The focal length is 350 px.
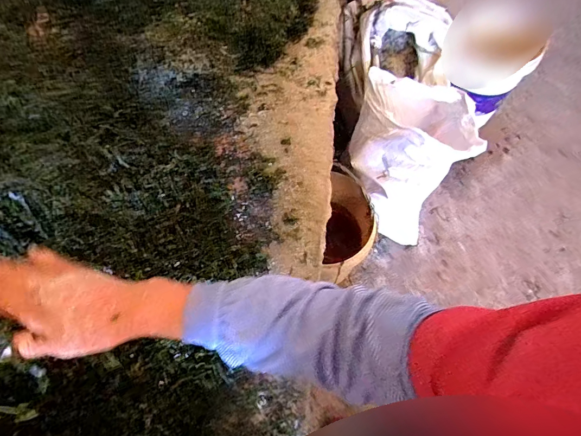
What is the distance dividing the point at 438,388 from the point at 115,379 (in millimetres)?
422

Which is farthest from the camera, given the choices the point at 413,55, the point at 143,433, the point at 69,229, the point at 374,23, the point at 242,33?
the point at 413,55

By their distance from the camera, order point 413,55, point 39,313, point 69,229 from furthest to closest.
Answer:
point 413,55
point 69,229
point 39,313

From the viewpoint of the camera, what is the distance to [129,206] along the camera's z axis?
578 mm

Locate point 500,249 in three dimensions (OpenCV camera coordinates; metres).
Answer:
(0.858, 0.129, 1.416)

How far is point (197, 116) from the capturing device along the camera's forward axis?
0.708 metres

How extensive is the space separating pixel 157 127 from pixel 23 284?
0.456 meters

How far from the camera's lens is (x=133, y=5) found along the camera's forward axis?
84.1 centimetres

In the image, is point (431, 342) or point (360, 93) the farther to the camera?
point (360, 93)

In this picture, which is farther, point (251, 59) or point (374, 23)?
point (374, 23)

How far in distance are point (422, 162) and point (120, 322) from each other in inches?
33.01

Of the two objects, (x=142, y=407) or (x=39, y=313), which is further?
(x=142, y=407)

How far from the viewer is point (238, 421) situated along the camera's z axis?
0.476 m

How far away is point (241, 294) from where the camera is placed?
31.6cm

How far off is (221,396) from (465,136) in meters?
0.890

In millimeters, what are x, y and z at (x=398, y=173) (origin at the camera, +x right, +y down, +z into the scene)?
(310, -127, 999)

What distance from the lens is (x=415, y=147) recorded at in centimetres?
89.0

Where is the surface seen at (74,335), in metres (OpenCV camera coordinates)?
(-0.183, 0.099, 0.297)

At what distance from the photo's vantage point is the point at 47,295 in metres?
0.299

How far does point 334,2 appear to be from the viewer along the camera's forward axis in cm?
83.6

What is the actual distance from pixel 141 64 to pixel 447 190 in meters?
1.318

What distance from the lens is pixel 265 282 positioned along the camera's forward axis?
32.5 cm

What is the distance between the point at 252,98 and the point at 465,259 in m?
1.132
